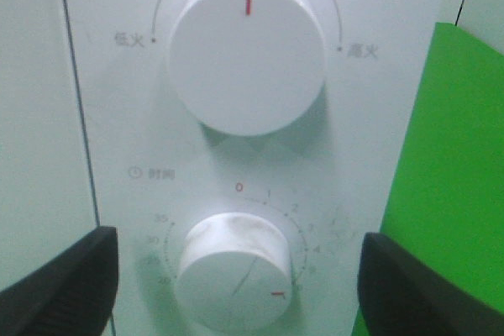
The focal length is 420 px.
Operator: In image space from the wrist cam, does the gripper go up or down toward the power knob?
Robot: up
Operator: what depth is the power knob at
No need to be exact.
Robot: roughly 4 inches
